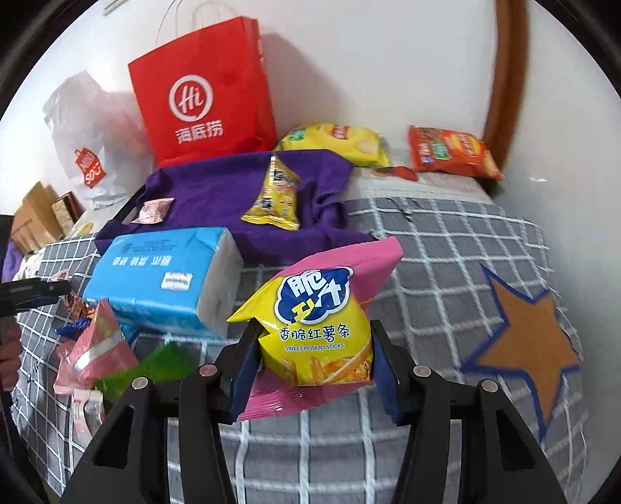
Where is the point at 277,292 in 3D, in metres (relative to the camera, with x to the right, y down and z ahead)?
(-0.016, 0.012, 0.099)

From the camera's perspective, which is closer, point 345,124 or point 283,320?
point 283,320

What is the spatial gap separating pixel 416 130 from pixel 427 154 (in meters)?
0.067

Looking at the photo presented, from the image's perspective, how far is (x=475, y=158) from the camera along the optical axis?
0.341 m

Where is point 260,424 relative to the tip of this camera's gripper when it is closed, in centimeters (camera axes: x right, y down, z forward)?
(-4.0, 7.6, 0.8)

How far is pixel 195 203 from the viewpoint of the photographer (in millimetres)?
318

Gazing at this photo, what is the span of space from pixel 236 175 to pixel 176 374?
31.6 centimetres

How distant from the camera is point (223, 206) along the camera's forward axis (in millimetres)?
306

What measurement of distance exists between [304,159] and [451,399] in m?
0.355

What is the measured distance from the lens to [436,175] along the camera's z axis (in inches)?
14.32

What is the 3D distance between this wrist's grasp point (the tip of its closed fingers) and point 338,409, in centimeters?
6.9

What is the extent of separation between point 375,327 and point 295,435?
0.330 ft

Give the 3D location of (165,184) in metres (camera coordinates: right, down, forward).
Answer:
(-0.271, -0.143, 0.354)

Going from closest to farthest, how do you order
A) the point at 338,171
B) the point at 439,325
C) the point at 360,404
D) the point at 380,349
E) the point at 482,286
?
1. the point at 380,349
2. the point at 360,404
3. the point at 439,325
4. the point at 482,286
5. the point at 338,171

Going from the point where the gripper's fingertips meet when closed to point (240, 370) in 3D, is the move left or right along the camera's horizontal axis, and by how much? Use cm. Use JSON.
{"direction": "left", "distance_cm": 2.8}

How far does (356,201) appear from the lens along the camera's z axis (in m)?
0.290

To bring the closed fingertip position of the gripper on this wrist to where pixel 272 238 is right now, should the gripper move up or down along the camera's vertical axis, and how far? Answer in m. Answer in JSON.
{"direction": "up", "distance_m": 0.059}

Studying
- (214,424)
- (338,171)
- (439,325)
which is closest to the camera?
(214,424)

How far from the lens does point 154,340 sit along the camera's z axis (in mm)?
179

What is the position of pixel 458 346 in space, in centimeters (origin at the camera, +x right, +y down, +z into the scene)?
(11.7, 6.8, 16.2)

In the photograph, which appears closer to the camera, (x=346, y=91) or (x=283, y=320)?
(x=283, y=320)

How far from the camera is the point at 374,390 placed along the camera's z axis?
151mm

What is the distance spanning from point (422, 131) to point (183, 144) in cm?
43.8

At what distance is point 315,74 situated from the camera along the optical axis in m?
0.335

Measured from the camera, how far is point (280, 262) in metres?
0.228

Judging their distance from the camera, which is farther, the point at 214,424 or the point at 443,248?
the point at 443,248

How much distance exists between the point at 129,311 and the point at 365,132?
431mm
